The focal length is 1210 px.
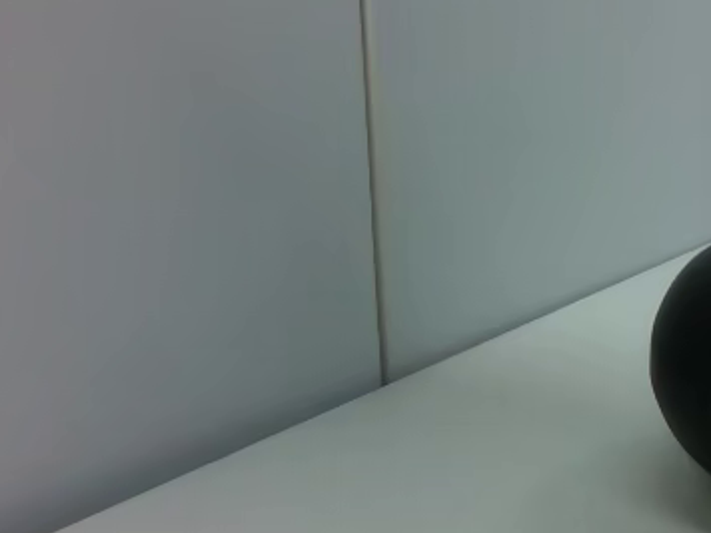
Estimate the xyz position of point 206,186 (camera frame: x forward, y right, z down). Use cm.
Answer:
(50.3, -6.1, -3.3)

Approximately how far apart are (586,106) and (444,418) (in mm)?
228

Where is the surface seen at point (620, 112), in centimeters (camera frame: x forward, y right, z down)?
(71.0, 15.5, -9.0)

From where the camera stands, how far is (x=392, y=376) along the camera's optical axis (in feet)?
1.99

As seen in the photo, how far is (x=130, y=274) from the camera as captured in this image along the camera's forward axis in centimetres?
48.5

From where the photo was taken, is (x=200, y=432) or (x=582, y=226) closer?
(x=200, y=432)

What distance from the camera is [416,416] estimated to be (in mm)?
554

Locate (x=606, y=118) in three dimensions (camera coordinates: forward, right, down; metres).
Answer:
(0.700, 0.145, -0.086)

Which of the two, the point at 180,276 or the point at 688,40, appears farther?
the point at 688,40

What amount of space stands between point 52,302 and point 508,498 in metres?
0.19

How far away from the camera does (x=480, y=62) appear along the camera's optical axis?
24.07 inches

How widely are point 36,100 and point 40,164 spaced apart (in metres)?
0.02

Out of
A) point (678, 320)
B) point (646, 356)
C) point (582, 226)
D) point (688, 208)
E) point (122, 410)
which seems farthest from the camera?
point (688, 208)

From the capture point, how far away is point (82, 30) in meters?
0.45

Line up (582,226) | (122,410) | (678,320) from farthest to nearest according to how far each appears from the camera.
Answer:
(582,226) → (122,410) → (678,320)

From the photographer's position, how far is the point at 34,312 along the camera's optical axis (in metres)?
0.46

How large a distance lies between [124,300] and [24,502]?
85mm

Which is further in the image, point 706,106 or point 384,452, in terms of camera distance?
point 706,106

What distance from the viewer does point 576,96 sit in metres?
0.68

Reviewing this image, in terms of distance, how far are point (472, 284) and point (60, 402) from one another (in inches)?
9.59

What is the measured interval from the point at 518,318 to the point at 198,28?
0.882 ft

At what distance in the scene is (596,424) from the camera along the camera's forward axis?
53.0 cm

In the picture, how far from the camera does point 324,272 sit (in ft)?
1.83
